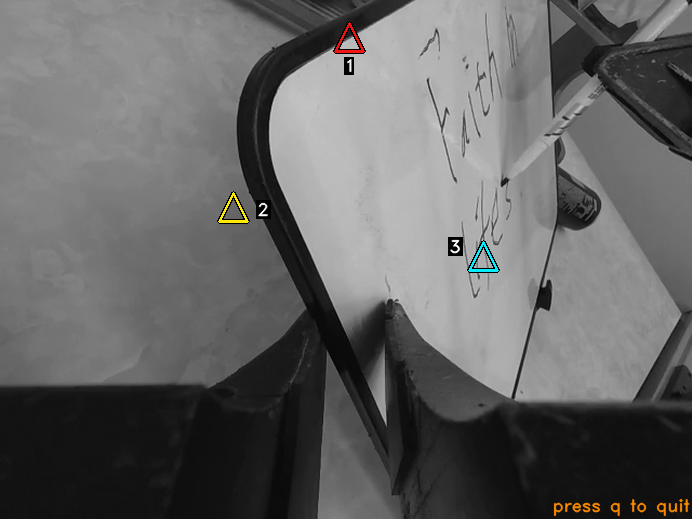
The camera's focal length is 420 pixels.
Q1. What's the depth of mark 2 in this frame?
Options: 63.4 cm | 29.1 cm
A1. 29.1 cm

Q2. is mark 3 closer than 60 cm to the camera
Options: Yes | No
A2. Yes

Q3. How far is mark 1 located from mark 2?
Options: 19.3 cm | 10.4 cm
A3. 19.3 cm

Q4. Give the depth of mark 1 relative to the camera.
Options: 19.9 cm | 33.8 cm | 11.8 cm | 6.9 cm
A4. 11.8 cm

